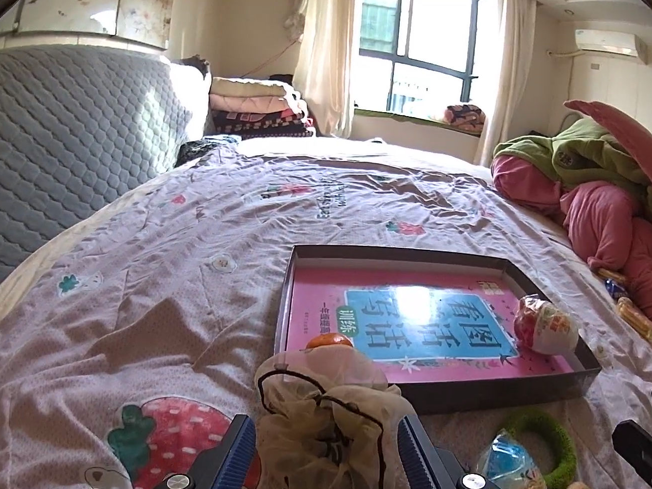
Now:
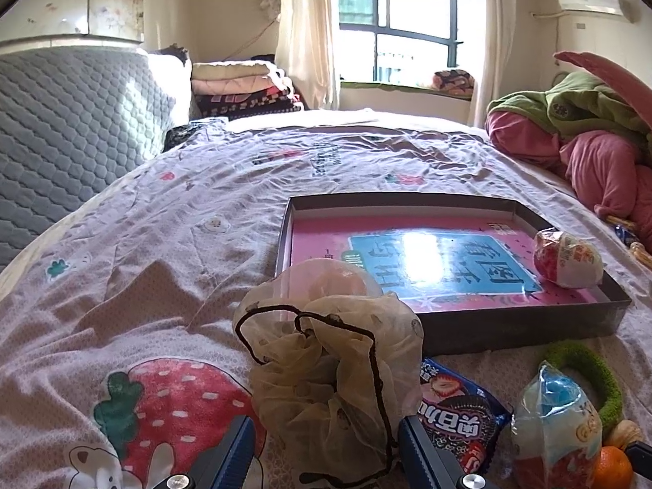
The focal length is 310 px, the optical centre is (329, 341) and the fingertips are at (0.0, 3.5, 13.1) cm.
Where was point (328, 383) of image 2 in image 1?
[328, 441]
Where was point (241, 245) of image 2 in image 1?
[245, 290]
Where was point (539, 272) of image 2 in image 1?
[517, 337]
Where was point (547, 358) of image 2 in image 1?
[507, 424]
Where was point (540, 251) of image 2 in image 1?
[520, 317]
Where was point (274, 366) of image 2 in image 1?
[284, 421]
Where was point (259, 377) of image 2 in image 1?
[266, 427]
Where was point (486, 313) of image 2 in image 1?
[459, 384]
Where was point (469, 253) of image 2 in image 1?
[454, 315]
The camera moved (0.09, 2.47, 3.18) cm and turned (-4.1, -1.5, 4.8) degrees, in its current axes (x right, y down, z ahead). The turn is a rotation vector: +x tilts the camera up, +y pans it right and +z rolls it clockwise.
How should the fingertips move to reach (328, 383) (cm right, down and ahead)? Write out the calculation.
Same point in image 1: (328, 441)
Lens distortion: too large to triangulate
Depth ≈ 13.3 cm
Right of the camera = (x - centre x) × depth / focal length = (328 - 329) × 13.3 / 310 = 0.0 cm
Down from the camera = (y - centre y) × depth / focal length = (383 - 341) × 13.3 / 310 = 1.8 cm
From the fingertips = (right, down, depth) - fingertips = (0.0, 1.8, 13.3) - (0.0, 3.5, 13.1) = (0.0, -1.7, 0.2) cm
Between the fingers? maybe
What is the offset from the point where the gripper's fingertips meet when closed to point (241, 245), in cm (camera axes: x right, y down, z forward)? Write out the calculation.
Same point in image 1: (245, 290)
Lens distortion: too large to triangulate
Depth ≈ 29.3 cm
Right of the camera ≈ -8.9 cm
Down from the camera ≈ -9.7 cm
From the fingertips = (right, down, depth) - fingertips = (-8.9, -9.7, 29.3) - (0.0, 3.5, 13.1) = (-8.9, -13.2, 16.2) cm
Between the fingers? no
